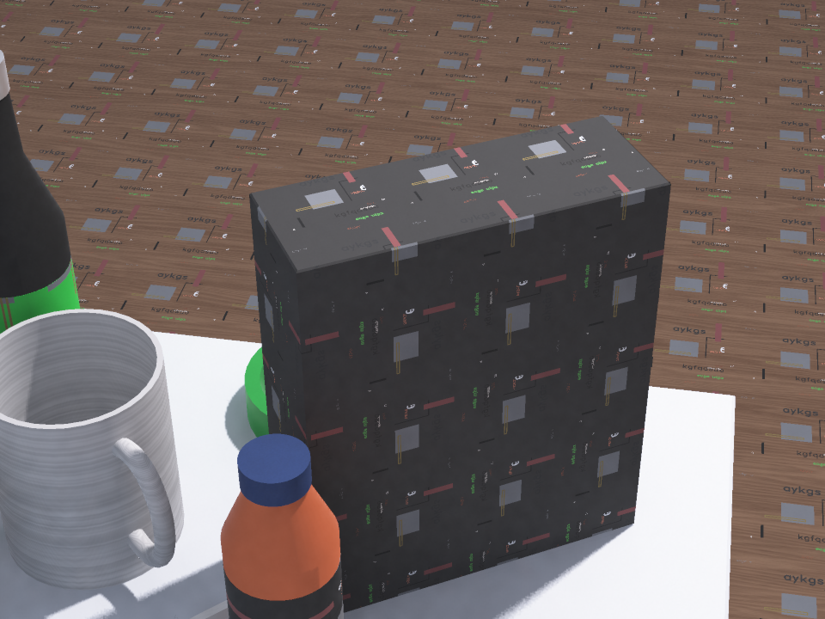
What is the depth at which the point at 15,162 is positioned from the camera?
0.756 meters

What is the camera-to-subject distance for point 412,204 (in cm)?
67.3

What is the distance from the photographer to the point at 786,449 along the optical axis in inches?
82.67

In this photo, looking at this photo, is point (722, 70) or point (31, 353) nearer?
point (31, 353)

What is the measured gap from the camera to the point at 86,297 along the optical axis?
2381 millimetres

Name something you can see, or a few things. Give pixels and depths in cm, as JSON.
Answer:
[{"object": "mug", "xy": [92, 463], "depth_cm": 72.9}, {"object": "bottle", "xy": [280, 537], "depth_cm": 64.5}]

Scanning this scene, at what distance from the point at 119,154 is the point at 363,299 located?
212.9 centimetres

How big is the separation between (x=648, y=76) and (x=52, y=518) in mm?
2315

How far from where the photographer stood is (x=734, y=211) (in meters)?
2.557

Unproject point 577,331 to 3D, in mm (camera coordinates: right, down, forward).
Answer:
(75, 10, 714)

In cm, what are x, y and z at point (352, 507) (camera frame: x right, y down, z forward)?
(-2.7, 9.1, 72.3)

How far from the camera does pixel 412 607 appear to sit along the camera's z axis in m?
0.766

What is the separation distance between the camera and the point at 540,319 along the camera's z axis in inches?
27.61

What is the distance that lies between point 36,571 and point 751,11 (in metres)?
2.604

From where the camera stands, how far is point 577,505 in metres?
0.784

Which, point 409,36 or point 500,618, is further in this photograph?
point 409,36

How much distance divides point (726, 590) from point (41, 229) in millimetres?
381

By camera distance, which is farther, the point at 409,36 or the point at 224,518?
the point at 409,36
